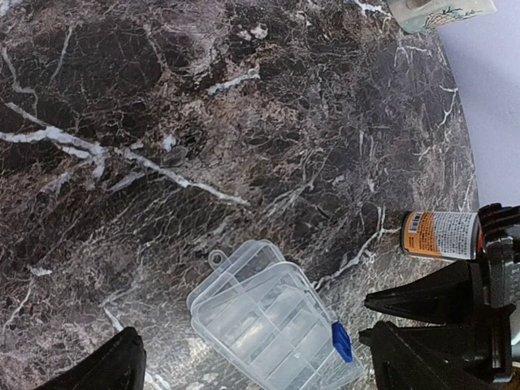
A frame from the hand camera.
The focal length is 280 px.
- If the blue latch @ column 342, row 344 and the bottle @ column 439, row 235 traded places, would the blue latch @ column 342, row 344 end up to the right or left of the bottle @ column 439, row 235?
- Right.
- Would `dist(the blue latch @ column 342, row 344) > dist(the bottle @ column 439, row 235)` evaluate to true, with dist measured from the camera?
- No.
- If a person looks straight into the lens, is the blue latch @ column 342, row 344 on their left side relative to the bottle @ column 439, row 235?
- No.
